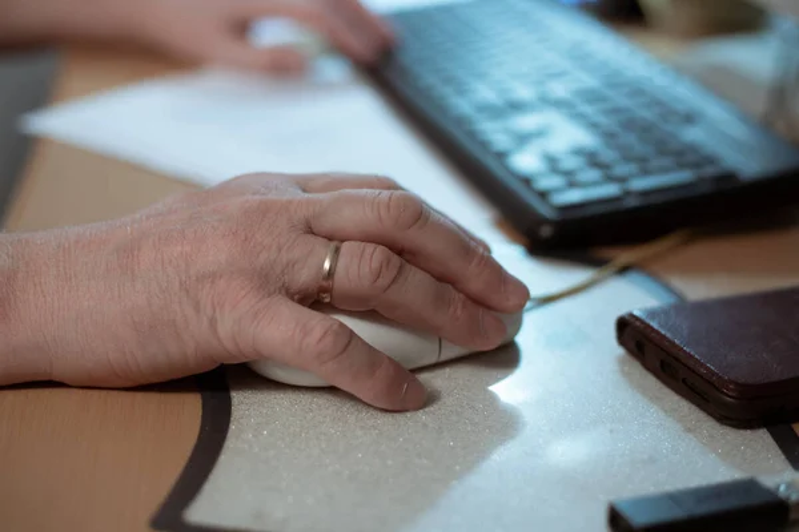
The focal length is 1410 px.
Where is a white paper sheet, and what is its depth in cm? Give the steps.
Position in the image: (259, 129)
Opposite edges: (27, 117), (490, 209)
Size in the image = sqrt((490 - 27)^2 + (209 - 117)^2) = 472 px
Actual size: about 23.0 cm
Depth = focal length * actual size / size in the image = 1410 * 23.0 / 472 = 68.7 cm
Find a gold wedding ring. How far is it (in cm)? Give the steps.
Position in the image: (329, 273)
Opposite edges: (322, 302), (334, 241)
Size in the image = sqrt((334 - 322)^2 + (302 - 241)^2) = 62 px
Actual size: about 2.1 cm
Depth = focal length * actual size / size in the image = 1410 * 2.1 / 62 = 47.8 cm
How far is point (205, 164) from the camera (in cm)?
64.2
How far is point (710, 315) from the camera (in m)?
0.496
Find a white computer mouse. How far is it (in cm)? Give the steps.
Position in the image: (385, 342)
Opposite edges: (249, 366), (521, 326)
Size in the image = sqrt((521 - 249)^2 + (366 - 326)^2) = 275 px
Actual size: about 9.6 cm
Depth = focal length * actual size / size in the image = 1410 * 9.6 / 275 = 49.2 cm
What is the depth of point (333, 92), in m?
0.749
